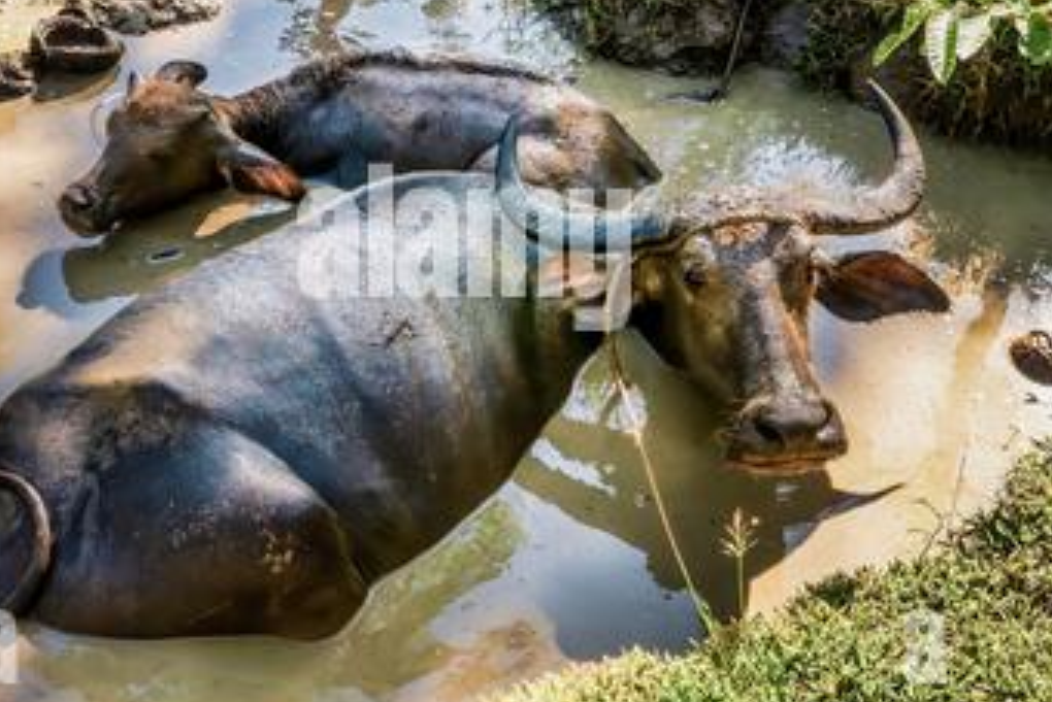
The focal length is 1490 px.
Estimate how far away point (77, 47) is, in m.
6.223
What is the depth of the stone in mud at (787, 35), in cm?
635.2
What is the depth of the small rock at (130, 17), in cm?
657.4
